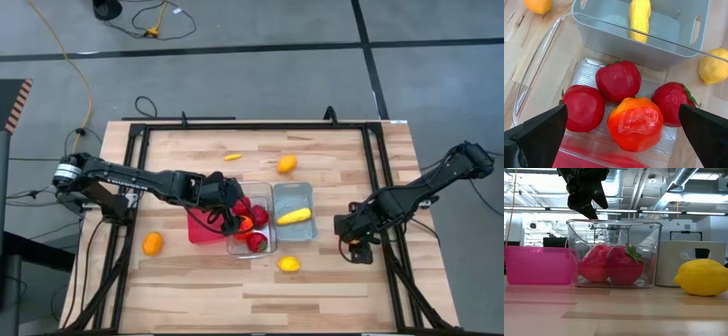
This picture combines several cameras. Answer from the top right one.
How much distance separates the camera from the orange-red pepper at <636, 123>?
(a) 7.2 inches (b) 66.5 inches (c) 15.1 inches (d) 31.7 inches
(a) 7.2 inches
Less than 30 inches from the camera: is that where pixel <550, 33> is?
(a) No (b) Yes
(b) Yes
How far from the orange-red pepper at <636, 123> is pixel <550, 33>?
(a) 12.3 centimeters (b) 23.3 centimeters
(b) 23.3 centimeters
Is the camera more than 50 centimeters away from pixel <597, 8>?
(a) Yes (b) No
(b) No
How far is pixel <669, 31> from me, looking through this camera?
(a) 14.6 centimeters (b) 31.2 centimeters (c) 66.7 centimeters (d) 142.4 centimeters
(b) 31.2 centimeters
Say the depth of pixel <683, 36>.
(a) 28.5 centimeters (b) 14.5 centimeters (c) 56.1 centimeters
(a) 28.5 centimeters
